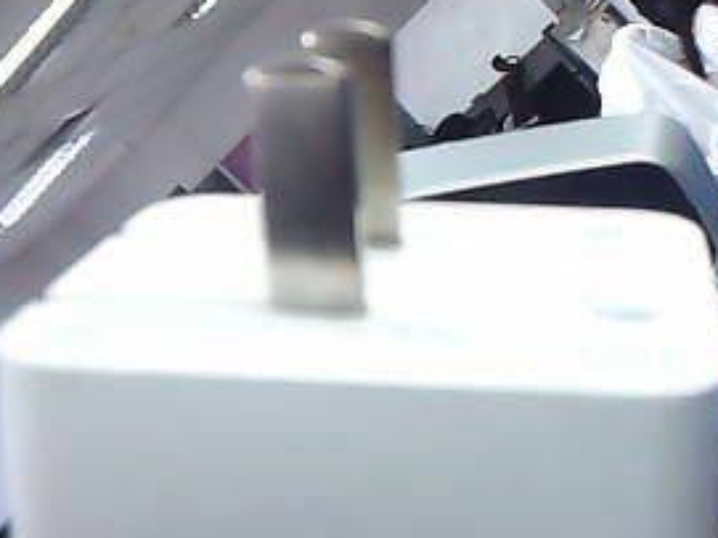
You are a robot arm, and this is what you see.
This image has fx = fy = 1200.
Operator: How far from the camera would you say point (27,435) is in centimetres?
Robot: Point (27,435) sits about 7.3 cm away.
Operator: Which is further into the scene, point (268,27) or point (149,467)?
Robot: It would be point (268,27).
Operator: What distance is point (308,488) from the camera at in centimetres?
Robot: Estimated at 7.0 cm.
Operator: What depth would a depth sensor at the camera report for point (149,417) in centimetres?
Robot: That's 7.1 cm.
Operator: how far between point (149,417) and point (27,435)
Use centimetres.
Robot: About 0.7 cm, straight-line.
